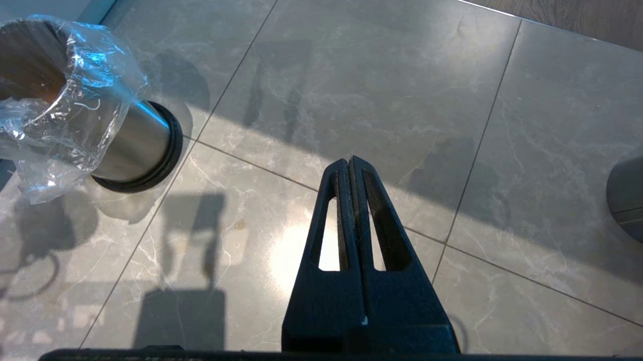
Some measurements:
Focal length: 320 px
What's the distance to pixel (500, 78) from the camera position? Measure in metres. Roughly 0.717 metres.
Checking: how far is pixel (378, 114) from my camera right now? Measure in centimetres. It's about 71.6 centimetres away.
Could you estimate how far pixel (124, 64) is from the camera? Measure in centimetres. 53.1 centimetres, roughly.
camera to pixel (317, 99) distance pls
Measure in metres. 0.734 metres.
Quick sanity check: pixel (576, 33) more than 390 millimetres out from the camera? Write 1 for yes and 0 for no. 1
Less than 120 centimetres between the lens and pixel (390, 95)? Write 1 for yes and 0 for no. 1
